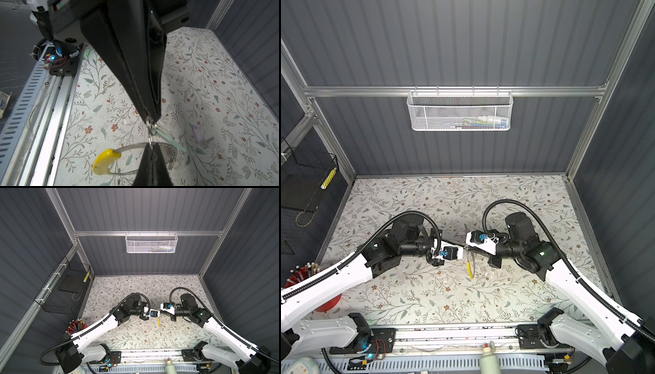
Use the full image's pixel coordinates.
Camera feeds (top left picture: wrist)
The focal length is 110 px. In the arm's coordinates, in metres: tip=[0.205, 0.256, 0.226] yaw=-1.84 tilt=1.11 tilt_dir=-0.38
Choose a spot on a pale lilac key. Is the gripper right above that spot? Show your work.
Pale lilac key: pixel (198, 135)
Spot straight below the gripper: (132, 165)
Error right in the picture ≈ 0.187 m
Error up in the picture ≈ 0.068 m
Picture right, in the arm's axes = (cos(yaw), sin(yaw)) = (cos(-1.84), sin(-1.84)) = (-0.266, -0.964)
Picture up, in the arm's axes = (-sin(yaw), cos(yaw)) = (0.964, -0.266)
Move = error right × picture right + error up × picture up = 0.187 × (-0.266, -0.964) + 0.068 × (0.964, -0.266) = (0.016, -0.198) m
Goal = tip + move = (0.205, 0.256) + (0.016, -0.198) = (0.221, 0.058) m
Length of the move = √(0.016² + (-0.198)²) = 0.199 m
Lined up (within 0.02 m)? 0.199 ≥ 0.02, so no
